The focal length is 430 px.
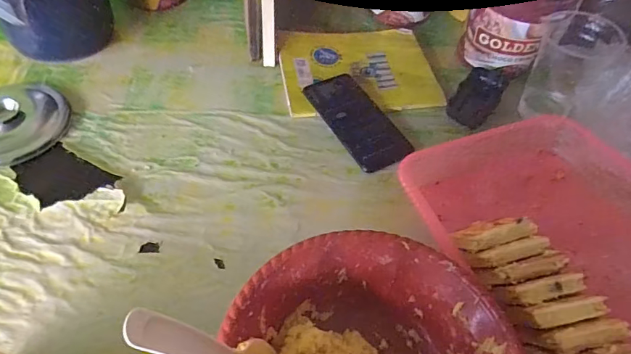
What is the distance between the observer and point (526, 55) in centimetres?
59.0

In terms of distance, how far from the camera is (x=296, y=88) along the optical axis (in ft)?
1.875

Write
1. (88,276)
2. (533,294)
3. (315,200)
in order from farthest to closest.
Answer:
1. (315,200)
2. (88,276)
3. (533,294)

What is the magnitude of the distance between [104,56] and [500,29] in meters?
0.534

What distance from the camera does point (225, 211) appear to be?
45.0 cm

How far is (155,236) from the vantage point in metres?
0.429

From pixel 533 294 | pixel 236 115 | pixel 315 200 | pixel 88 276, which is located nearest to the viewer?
pixel 533 294

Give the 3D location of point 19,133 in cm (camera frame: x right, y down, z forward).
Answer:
(-34.6, -5.0, 50.6)

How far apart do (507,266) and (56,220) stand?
42.8cm

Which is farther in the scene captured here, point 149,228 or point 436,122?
point 436,122

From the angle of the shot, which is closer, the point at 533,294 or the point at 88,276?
the point at 533,294

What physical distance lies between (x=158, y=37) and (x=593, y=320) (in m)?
0.630

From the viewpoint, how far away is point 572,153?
50.7 centimetres

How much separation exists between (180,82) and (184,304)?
1.029 feet

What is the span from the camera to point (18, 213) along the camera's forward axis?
43.5 centimetres

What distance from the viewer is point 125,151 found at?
0.498m

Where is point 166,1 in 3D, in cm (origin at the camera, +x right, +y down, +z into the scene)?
(-23.3, -27.4, 67.8)

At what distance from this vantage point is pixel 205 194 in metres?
0.461

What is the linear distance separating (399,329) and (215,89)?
1.230 ft

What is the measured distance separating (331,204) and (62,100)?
0.364 metres

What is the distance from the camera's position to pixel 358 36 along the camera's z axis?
652 mm

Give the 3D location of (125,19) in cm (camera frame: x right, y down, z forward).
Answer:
(-29.1, -24.0, 66.4)

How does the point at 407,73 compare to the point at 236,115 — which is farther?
the point at 407,73
